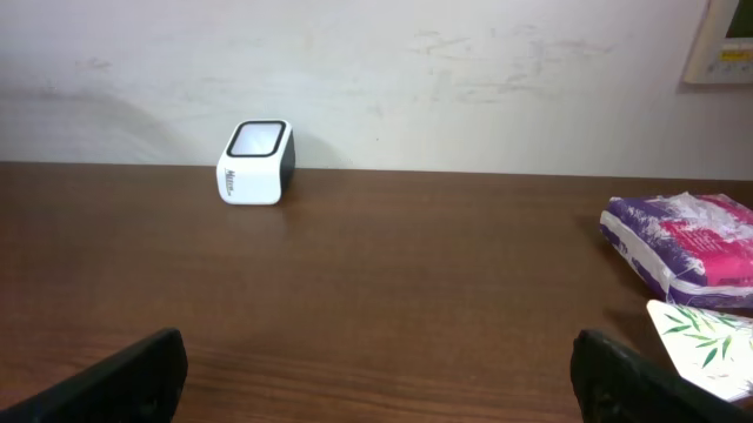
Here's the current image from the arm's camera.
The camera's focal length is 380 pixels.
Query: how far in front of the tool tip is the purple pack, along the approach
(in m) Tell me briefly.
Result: About 0.228 m along the axis.
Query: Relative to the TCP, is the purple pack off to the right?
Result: Yes.
